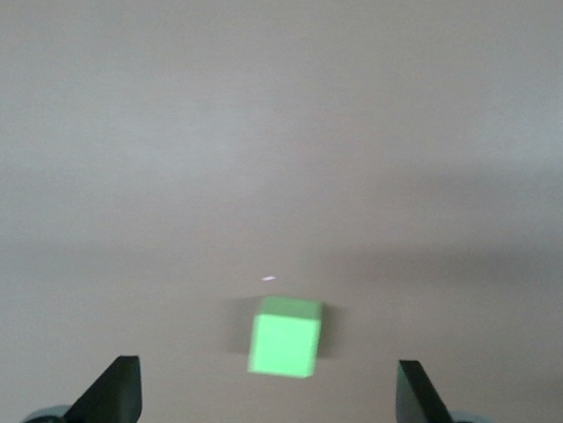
Next, the distance between the green block at (284,338) and the surface at (461,201). Answer: 229 mm
how far the surface at (506,257) from the surface at (273,111) Answer: 288 mm
How much farther than the green block at (284,338) is the surface at (176,404) from the camera? Answer: 85 mm
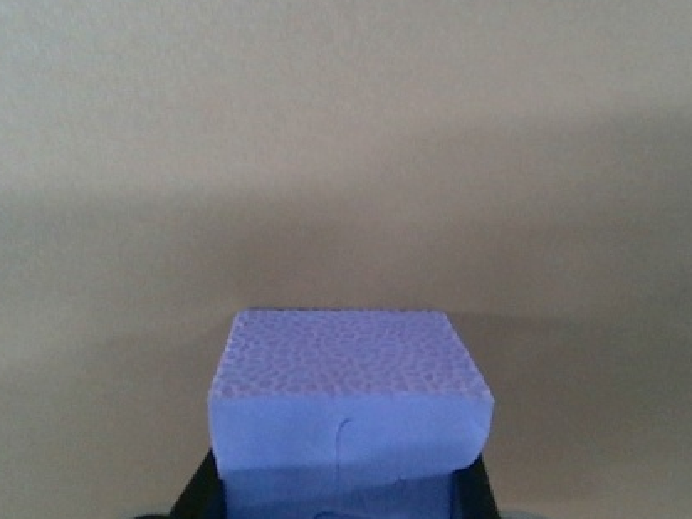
Next, the distance between the surface at (393,385) and the purple block at (346,471). Answer: 20 mm
how far the surface at (148,150) from the surface at (492,439) Answer: 130 mm
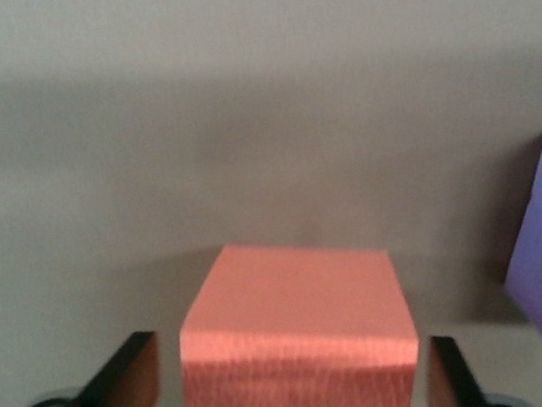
Next, the distance between the surface at (503,56) and the orange block at (294,377). Answer: 113 mm
how far the surface at (222,206) from the surface at (497,256) Answer: 100 mm
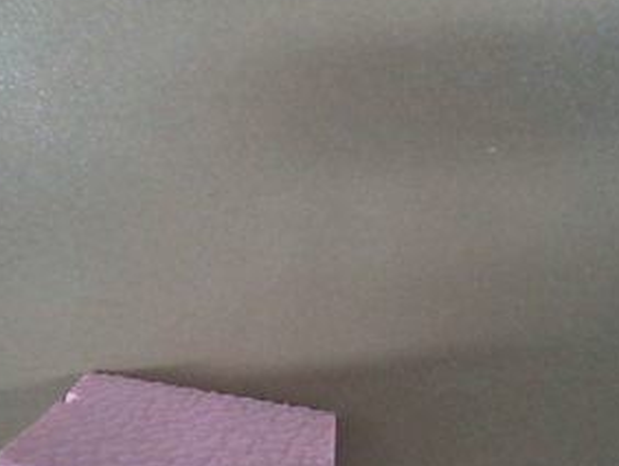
Next, the distance between the surface at (229,187) and the surface at (470,139). Answer: 56 mm
how far the surface at (86,1) from the surface at (97,315) Answer: 71 mm
